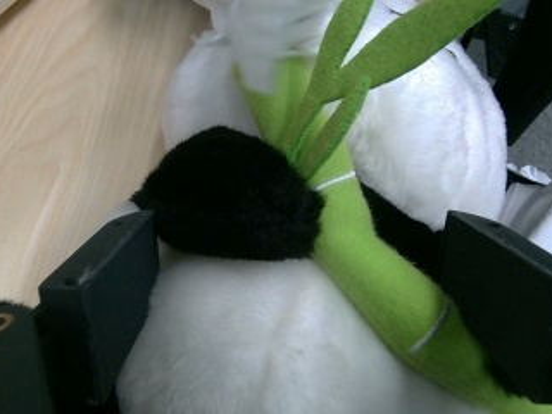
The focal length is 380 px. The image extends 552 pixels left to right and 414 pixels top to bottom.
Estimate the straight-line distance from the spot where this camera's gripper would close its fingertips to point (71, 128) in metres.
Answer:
0.16

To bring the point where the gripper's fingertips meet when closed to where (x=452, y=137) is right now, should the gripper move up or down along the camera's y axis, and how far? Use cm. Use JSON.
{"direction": "up", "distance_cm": 3.0}

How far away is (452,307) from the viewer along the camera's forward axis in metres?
0.08

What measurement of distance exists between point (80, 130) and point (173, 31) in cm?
9.1

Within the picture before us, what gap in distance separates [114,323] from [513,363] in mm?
69

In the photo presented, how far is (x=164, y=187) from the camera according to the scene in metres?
0.09

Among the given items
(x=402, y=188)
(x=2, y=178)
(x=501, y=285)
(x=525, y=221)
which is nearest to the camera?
(x=501, y=285)

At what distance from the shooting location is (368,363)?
0.07 meters

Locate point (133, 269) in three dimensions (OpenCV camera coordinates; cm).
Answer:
(-2.8, 1.2, 7.3)

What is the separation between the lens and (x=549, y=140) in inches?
42.89

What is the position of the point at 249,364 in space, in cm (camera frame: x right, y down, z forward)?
(-0.5, 3.0, 7.1)

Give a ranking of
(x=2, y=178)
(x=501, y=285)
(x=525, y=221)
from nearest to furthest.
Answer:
(x=501, y=285)
(x=2, y=178)
(x=525, y=221)

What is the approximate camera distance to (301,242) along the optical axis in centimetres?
8.0

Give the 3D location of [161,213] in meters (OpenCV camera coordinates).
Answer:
(-0.027, 0.001, 0.088)

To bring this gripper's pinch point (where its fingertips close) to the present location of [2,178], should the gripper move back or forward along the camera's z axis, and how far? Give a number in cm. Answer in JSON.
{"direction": "forward", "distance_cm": 7.6}

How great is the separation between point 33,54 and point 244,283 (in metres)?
0.23

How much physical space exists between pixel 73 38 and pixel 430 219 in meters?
0.23

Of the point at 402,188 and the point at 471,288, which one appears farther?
the point at 402,188

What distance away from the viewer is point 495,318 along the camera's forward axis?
0.07m

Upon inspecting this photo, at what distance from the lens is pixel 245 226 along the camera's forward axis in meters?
0.08

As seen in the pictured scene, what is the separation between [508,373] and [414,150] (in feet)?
0.23

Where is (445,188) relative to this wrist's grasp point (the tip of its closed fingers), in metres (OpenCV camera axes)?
(0.046, -0.013, 0.003)

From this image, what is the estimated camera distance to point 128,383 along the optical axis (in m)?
0.07

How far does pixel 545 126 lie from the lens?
1.11 meters

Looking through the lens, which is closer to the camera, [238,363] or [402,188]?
[238,363]

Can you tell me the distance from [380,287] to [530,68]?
1.350ft

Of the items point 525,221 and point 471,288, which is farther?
point 525,221
